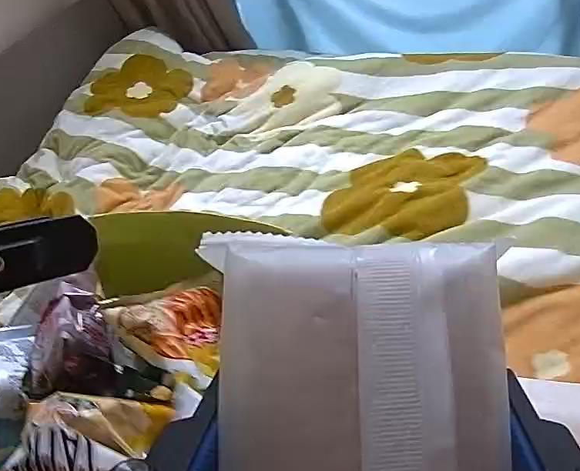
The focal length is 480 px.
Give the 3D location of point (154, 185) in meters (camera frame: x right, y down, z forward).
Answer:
(-0.320, -0.117, 1.076)

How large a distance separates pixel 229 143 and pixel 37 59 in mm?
795

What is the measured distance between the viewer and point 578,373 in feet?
1.615

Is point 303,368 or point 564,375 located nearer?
point 303,368

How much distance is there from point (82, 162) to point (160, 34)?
2.050ft

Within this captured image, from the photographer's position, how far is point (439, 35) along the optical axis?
137.6 centimetres

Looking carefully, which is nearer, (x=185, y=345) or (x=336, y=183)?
(x=185, y=345)

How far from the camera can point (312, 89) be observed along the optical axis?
1.119m

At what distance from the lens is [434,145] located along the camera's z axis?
2.918 ft

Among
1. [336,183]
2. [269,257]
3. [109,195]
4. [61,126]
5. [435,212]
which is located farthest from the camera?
[61,126]

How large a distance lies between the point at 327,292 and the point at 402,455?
1.49 inches

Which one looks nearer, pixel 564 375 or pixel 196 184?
pixel 564 375

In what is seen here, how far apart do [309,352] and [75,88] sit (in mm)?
1611

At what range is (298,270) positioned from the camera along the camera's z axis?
4.05 inches

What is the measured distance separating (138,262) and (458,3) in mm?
1299

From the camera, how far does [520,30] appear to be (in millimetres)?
1242

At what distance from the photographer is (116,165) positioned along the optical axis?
1076 mm

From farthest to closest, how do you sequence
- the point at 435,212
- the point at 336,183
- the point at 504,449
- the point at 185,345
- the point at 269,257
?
the point at 336,183
the point at 435,212
the point at 185,345
the point at 269,257
the point at 504,449

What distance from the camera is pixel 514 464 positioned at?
0.081 m

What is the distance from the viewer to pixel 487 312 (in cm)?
9.4

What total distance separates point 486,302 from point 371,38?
61.86 inches

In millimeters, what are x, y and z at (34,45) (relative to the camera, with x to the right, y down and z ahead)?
(-855, -619, 1291)

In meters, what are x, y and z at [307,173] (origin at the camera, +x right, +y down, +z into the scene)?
(0.034, -0.124, 0.944)
